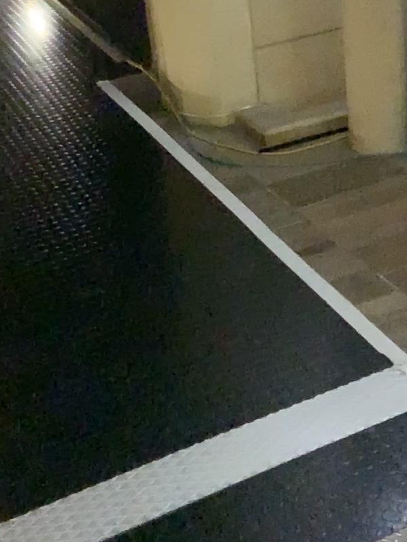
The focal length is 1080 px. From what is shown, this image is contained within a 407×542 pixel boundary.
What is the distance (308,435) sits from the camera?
2.36 meters

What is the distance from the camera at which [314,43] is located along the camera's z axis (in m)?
4.08

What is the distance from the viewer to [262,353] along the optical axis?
8.58 ft

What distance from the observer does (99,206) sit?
10.8 feet

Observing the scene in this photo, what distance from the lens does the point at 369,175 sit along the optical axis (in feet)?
11.6

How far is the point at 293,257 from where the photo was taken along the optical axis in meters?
3.01

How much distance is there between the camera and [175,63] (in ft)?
13.3

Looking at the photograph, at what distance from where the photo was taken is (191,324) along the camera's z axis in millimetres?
2752

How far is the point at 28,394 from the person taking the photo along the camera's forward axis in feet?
8.44
